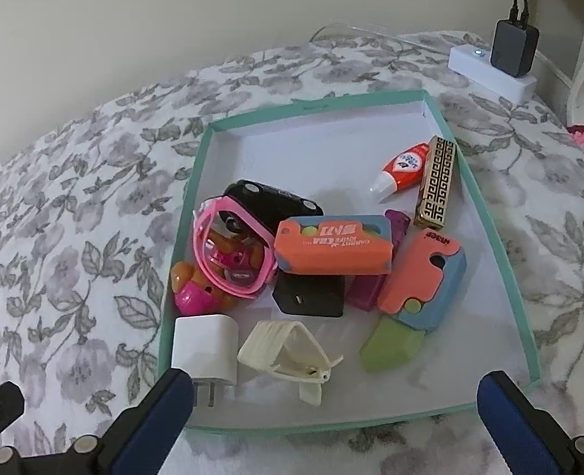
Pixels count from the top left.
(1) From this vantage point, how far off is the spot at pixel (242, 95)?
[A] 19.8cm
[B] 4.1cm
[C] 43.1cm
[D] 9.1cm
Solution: C
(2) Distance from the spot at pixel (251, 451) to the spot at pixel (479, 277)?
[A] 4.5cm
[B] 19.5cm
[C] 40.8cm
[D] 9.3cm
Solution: B
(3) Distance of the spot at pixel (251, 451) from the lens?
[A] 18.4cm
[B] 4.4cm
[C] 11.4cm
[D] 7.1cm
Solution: A
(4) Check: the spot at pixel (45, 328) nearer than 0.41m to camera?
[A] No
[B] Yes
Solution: B
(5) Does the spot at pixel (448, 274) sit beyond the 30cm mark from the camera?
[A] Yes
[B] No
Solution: B
